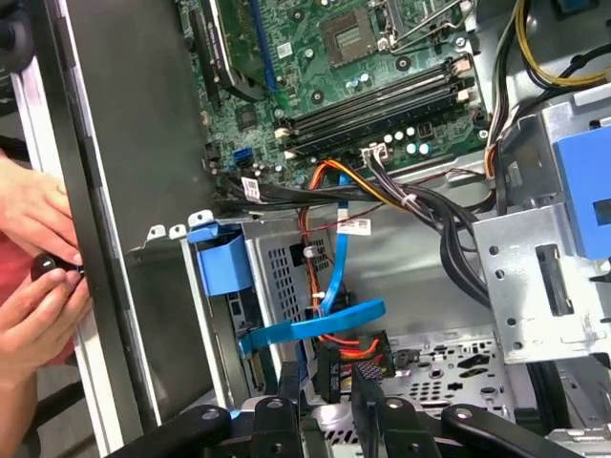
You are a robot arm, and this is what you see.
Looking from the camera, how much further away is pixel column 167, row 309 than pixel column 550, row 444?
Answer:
around 7 inches
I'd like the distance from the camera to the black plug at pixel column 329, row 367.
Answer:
around 7 inches
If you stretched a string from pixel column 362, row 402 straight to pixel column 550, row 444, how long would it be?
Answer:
around 2 inches
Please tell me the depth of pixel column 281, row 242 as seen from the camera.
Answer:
around 10 inches
